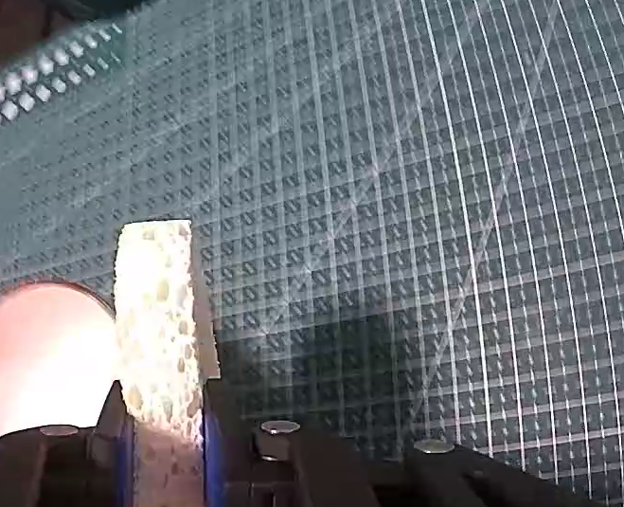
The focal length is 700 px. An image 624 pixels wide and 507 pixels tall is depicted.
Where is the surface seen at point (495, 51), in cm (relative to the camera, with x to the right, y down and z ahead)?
(6.6, -6.9, 23.5)

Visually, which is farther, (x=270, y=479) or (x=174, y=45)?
(x=174, y=45)

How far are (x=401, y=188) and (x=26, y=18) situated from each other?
0.29m

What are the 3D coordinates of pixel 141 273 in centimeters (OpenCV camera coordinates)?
(-3.0, 0.4, 12.0)

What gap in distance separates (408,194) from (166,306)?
0.450 feet

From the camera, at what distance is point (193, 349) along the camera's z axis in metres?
0.12

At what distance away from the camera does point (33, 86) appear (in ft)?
1.21

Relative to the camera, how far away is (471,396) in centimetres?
21.0

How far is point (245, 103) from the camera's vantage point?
28.5 cm

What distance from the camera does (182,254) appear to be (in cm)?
12.3

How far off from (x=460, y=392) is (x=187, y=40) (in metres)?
0.20

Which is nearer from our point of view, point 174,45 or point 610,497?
point 610,497

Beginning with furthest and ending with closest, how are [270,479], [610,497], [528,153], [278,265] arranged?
[278,265], [528,153], [610,497], [270,479]

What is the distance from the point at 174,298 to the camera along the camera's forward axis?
0.390 ft

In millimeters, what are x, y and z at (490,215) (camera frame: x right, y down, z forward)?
(58, -12, 222)

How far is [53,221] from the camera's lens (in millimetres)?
327

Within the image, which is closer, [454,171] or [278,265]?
[454,171]

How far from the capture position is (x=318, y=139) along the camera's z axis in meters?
0.26

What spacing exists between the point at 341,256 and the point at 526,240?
66 millimetres

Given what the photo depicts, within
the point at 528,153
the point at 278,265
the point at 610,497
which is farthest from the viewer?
the point at 278,265

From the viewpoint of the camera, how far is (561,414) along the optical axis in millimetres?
195

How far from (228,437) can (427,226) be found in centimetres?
14.6

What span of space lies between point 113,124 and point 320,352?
0.525ft
